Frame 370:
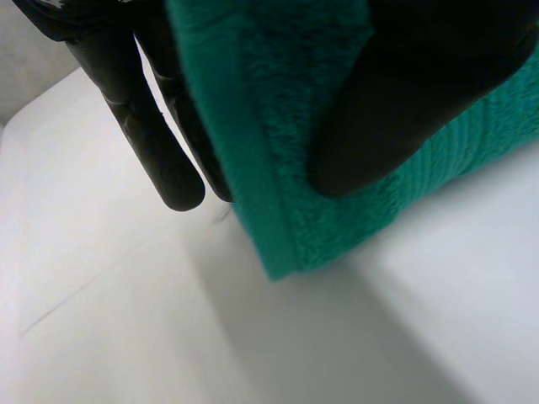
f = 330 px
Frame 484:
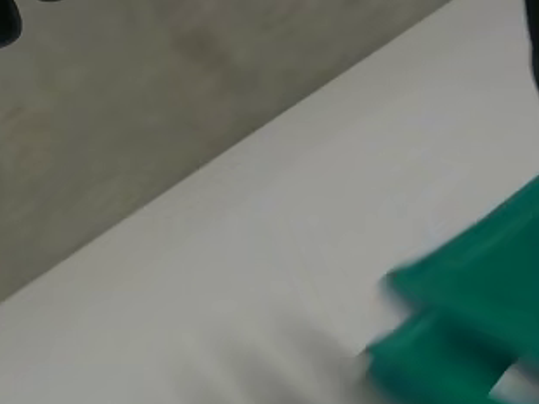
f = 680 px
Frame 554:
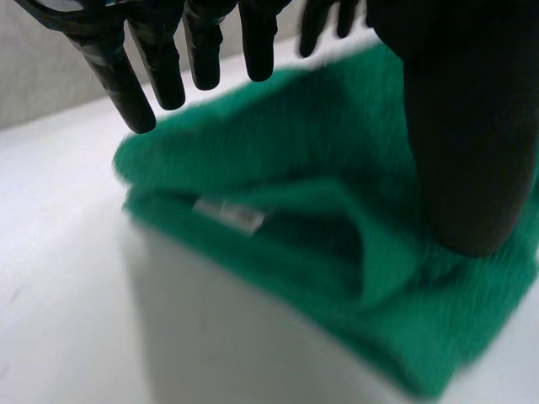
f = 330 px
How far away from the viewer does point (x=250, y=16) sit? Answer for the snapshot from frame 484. 33.7 inches or so.
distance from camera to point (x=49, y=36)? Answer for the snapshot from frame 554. Around 21.0 inches.
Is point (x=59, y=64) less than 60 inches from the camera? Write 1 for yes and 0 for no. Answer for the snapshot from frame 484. 1
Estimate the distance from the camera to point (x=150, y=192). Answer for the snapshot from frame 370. Looks like 11.6 inches.
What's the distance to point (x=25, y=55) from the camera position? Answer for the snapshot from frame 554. Estimated at 20.8 inches.
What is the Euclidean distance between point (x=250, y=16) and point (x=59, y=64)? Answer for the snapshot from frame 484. Somewhere around 9.6 inches.
